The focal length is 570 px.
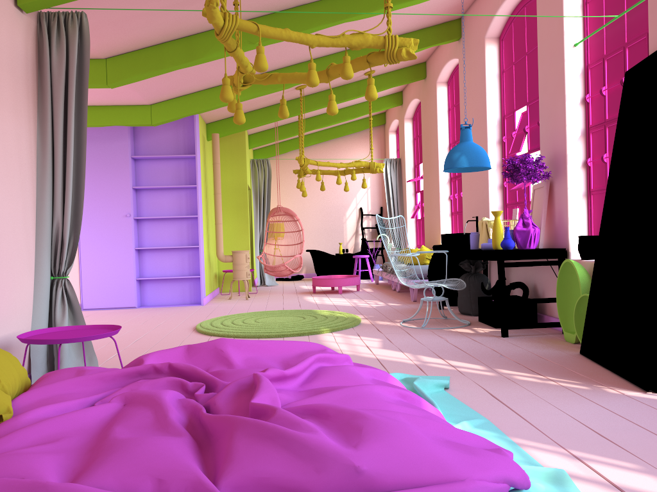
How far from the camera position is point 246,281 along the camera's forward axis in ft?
31.4

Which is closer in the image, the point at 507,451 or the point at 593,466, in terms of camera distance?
the point at 507,451

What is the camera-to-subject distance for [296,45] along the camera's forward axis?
289 inches

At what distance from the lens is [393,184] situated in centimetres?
1260

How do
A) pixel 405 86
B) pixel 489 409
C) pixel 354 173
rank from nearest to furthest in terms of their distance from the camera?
pixel 489 409 → pixel 354 173 → pixel 405 86

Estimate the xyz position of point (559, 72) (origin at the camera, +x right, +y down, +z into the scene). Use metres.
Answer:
(2.21, -1.73, 5.46)

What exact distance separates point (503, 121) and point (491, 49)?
3.13 ft

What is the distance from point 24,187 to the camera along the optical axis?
3.97 meters

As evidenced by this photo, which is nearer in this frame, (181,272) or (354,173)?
(181,272)

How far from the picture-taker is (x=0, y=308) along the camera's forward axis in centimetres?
358

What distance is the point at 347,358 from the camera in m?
2.85

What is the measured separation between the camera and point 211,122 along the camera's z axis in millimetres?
9974

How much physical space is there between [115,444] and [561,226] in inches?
193

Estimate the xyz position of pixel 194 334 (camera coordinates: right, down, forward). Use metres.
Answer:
(-1.44, 0.88, 6.12)

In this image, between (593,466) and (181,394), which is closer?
(181,394)

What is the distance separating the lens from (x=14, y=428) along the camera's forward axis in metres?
1.85

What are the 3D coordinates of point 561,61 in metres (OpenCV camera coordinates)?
(2.21, -1.82, 5.40)

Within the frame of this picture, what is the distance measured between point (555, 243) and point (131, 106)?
5.83 m

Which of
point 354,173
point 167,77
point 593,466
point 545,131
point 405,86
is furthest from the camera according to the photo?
point 405,86

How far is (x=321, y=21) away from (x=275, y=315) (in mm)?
3436

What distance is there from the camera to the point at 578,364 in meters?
4.15

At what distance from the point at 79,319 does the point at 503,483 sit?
3445 millimetres

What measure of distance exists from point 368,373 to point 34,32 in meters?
3.59
